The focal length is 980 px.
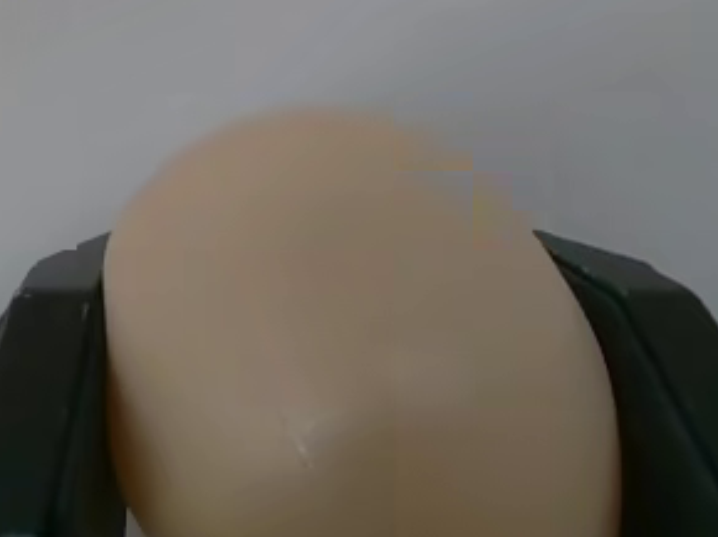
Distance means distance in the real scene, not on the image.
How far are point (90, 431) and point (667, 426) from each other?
0.133ft

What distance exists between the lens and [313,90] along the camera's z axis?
0.333 ft

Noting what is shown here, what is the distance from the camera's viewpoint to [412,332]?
0.070 m

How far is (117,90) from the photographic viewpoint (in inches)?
4.02

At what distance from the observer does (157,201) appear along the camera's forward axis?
8.2 centimetres

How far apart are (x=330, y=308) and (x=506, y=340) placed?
0.042 feet

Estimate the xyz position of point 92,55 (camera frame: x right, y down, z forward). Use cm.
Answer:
(-2.9, -2.4, 10.4)

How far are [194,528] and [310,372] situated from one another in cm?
1.4

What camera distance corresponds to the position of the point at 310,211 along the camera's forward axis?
7.5 cm

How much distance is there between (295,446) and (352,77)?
4.9 cm

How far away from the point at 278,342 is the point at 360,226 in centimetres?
1.2

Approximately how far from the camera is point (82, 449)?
0.067 metres

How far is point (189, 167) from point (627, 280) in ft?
0.124

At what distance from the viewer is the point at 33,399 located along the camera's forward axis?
2.59 inches

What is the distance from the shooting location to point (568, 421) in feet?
0.236

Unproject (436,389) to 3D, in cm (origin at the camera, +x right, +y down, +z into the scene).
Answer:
(0.5, 0.8, 6.9)

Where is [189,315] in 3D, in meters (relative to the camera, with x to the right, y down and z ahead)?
(-0.013, 0.004, 0.072)

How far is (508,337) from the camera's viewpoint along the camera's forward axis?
7.2 centimetres
